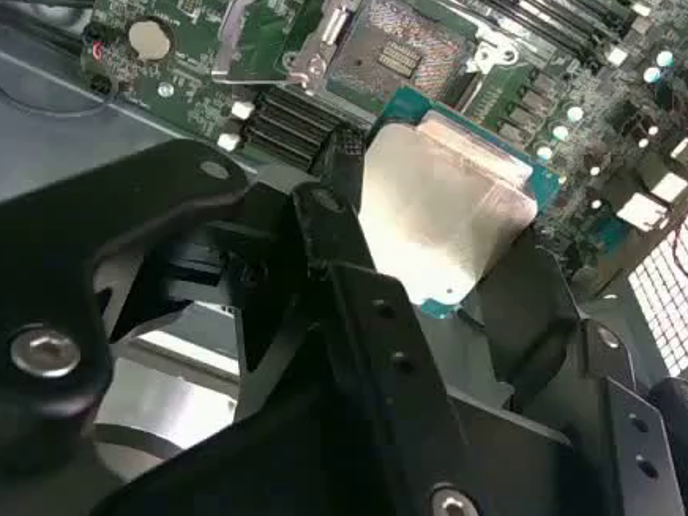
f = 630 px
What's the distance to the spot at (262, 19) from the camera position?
0.306 m
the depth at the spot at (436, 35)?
0.299 m
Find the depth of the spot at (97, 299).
0.074 m
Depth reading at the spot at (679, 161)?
0.313 m
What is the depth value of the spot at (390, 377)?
0.075 m
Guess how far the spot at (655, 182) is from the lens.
0.311 m
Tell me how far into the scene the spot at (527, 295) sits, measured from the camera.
0.132 m
